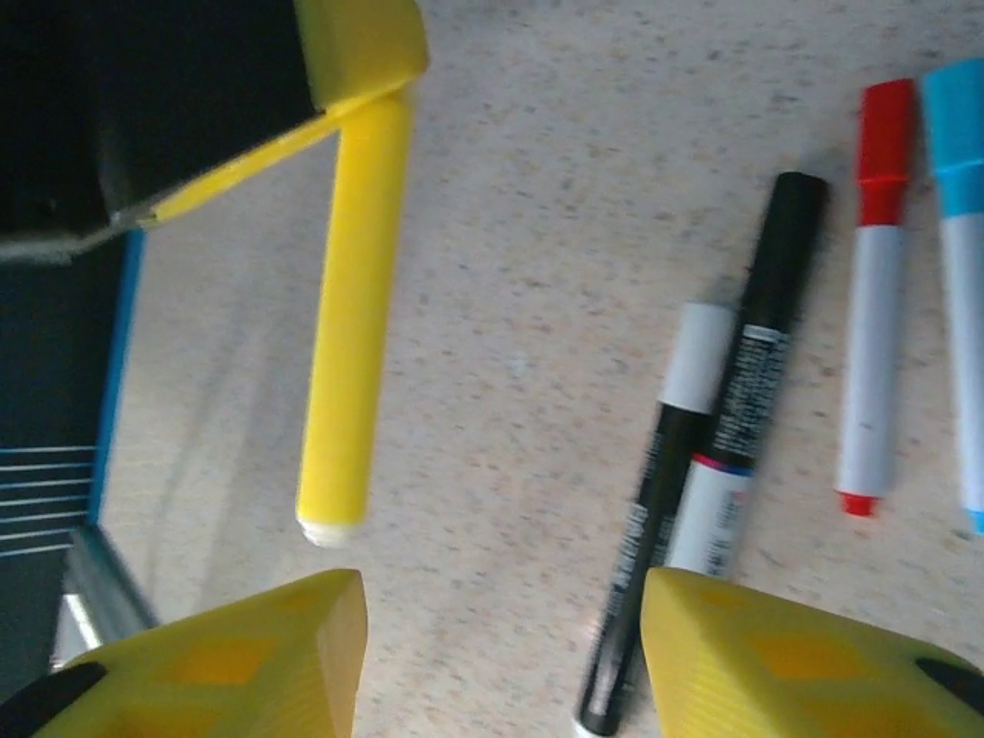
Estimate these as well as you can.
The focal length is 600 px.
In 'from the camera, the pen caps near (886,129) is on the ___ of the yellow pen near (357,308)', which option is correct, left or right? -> Right.
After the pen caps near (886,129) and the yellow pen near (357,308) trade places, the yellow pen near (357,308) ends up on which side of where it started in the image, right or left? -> Right.
